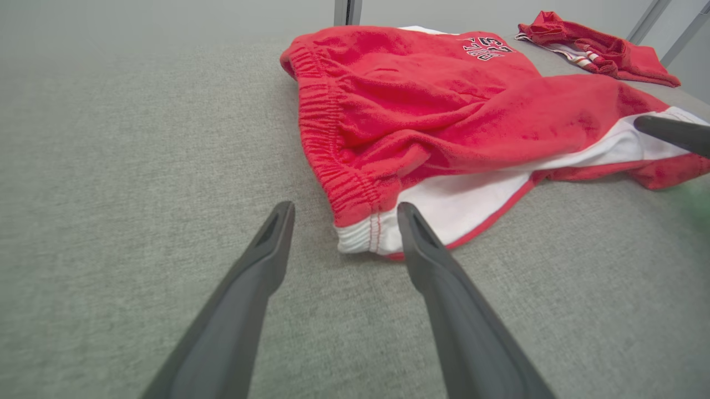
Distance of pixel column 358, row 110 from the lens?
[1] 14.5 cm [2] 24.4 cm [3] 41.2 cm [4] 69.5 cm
1
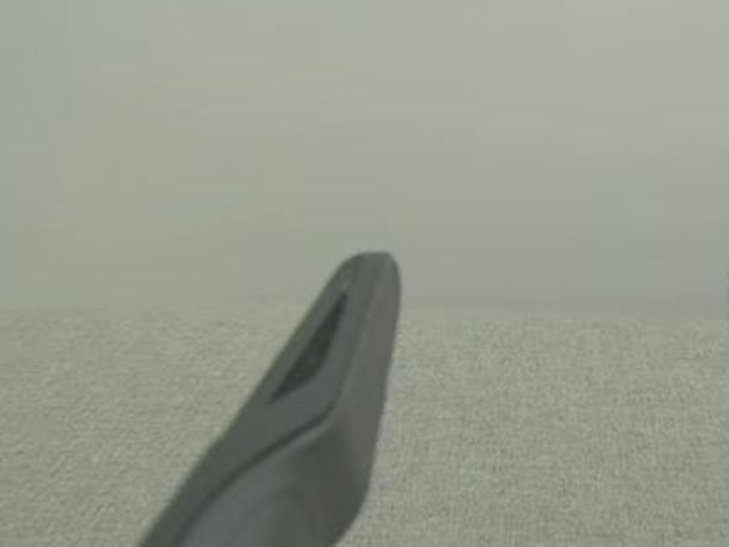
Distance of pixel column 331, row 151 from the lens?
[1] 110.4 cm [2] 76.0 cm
2
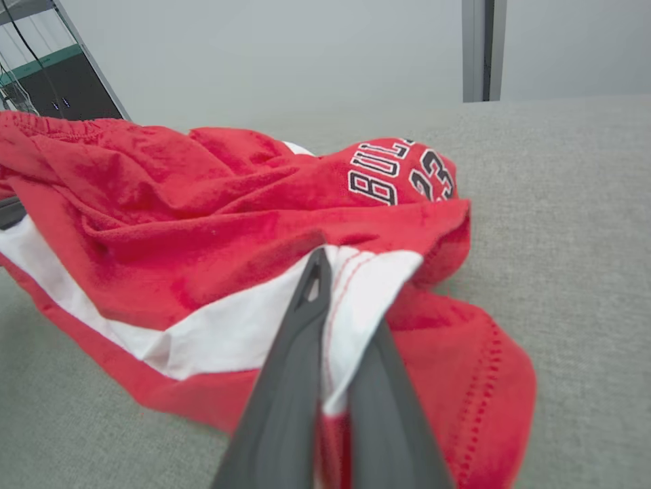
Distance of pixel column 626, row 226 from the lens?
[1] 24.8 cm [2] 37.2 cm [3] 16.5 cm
3
